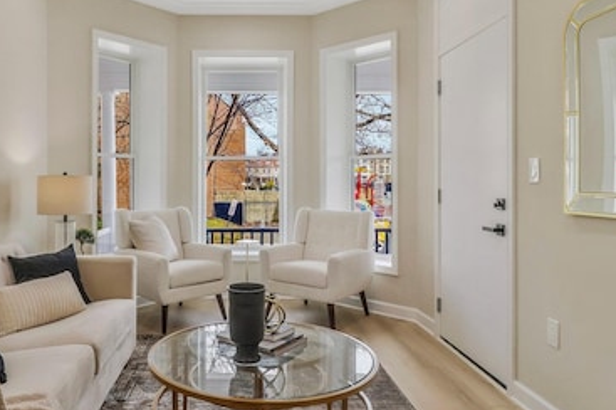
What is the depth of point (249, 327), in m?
2.029
